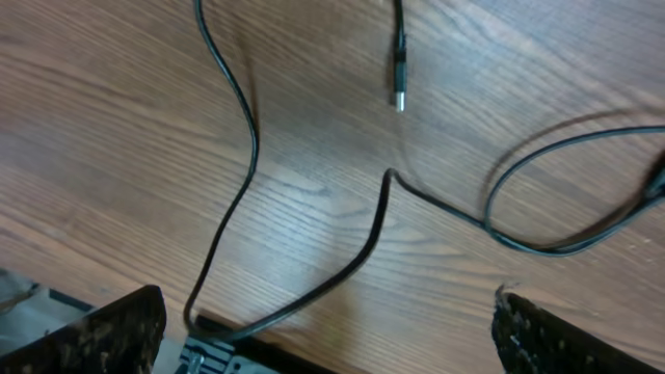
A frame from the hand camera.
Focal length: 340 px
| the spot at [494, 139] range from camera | 24.5 centimetres. |
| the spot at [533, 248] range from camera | 27.4 centimetres. |
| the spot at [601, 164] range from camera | 24.2 centimetres. |
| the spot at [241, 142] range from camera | 27.2 centimetres. |
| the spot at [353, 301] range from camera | 32.8 centimetres. |
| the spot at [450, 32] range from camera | 21.9 centimetres. |
